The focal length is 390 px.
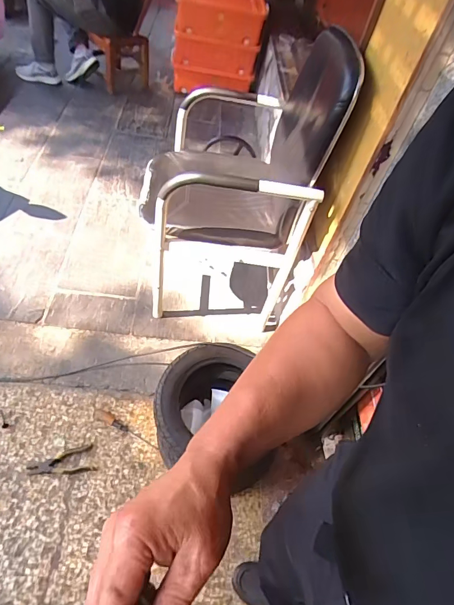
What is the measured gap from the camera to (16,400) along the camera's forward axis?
1221mm

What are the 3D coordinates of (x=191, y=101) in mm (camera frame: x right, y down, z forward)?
(-116, -654, 1250)

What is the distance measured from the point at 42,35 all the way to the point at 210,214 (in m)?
1.66

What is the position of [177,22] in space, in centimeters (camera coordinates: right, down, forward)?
(-24.2, -136.5, 187.6)

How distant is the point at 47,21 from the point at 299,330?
7.657 ft

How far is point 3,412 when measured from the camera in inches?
47.05

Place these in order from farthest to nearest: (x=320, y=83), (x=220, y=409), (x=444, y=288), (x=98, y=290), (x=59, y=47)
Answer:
1. (x=59, y=47)
2. (x=98, y=290)
3. (x=320, y=83)
4. (x=220, y=409)
5. (x=444, y=288)

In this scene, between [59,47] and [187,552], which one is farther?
[59,47]

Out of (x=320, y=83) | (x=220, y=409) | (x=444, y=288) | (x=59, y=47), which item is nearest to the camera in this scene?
(x=444, y=288)

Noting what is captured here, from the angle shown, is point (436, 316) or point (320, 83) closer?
point (436, 316)

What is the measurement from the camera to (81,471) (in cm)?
113.0

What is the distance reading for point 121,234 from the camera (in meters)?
1.59

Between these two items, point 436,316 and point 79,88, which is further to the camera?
point 79,88

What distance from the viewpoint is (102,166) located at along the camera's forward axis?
181.4cm

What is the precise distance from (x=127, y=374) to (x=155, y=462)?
296 mm

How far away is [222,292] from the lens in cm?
142.5

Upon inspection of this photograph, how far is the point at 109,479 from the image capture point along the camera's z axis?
1130 mm

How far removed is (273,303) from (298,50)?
1.50m

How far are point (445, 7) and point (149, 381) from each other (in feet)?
3.90

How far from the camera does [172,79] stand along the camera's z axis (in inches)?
83.34

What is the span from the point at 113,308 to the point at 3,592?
817 millimetres

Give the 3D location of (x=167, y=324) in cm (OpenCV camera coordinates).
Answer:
(-21.2, 7.9, 137.8)

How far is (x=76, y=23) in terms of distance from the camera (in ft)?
6.29
